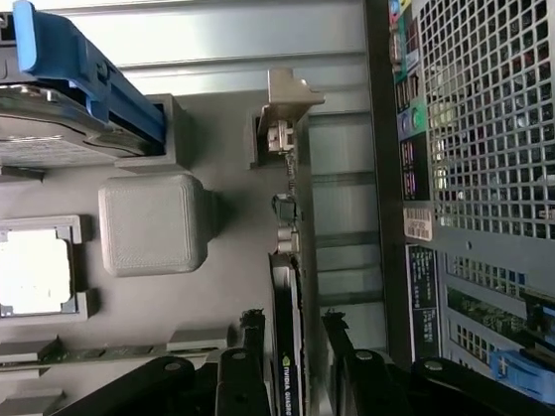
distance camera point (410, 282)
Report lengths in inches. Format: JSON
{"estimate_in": 9.7}

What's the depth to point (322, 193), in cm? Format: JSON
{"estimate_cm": 25.9}

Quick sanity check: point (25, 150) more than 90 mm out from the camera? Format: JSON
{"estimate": true}

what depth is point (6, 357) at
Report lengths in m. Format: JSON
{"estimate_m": 0.222}

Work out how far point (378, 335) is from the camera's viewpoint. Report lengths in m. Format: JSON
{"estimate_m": 0.261}

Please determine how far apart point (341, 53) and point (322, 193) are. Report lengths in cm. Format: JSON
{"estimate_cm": 9.2}

